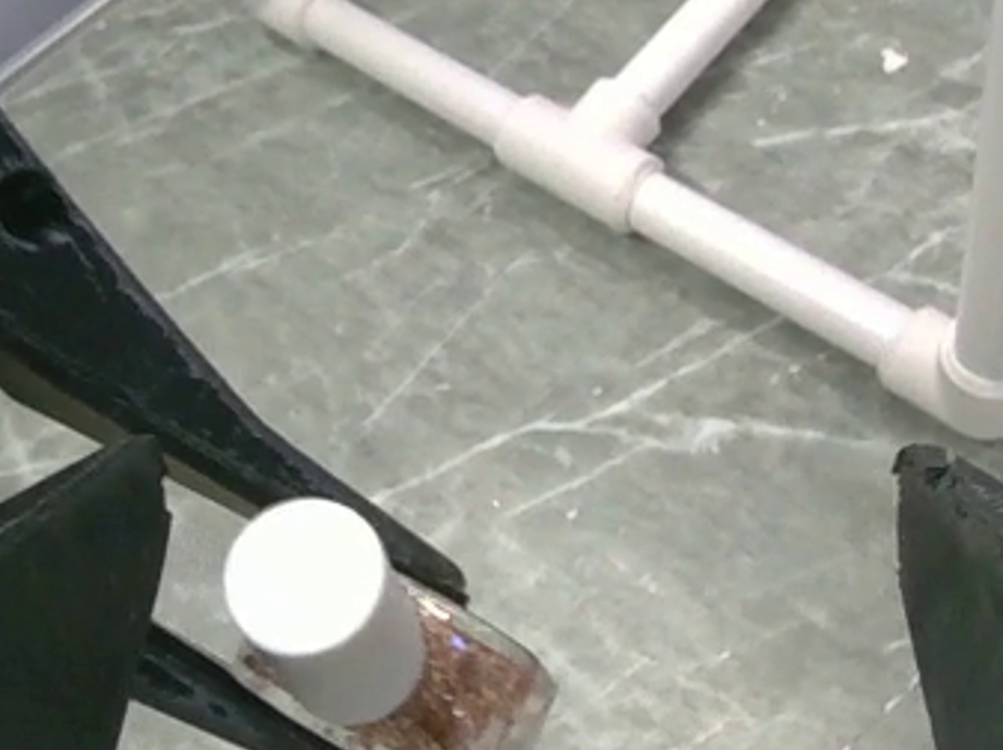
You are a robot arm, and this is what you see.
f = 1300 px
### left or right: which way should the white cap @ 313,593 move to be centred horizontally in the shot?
right

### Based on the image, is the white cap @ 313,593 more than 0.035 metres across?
nope

